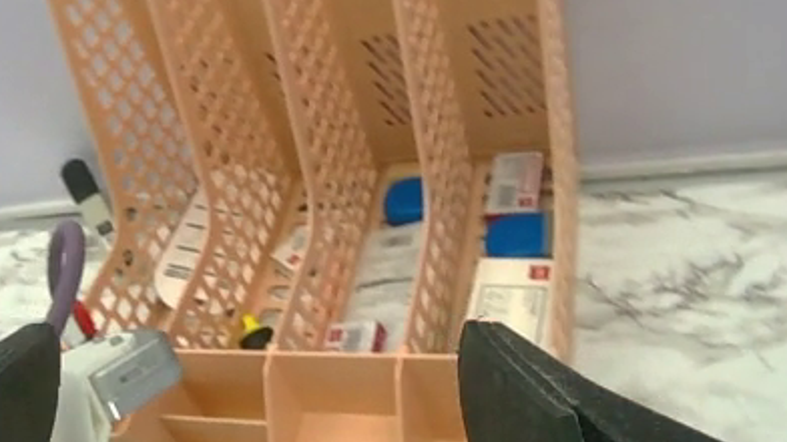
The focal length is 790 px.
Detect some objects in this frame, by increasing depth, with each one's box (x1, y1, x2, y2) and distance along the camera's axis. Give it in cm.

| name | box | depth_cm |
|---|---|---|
| white box | [466, 259, 554, 350] | 50.4 |
| white box | [323, 319, 385, 354] | 53.3 |
| blue object | [484, 211, 550, 257] | 55.9 |
| white box | [484, 151, 544, 217] | 60.6 |
| blue object | [383, 177, 424, 227] | 62.5 |
| white box | [271, 223, 309, 277] | 63.0 |

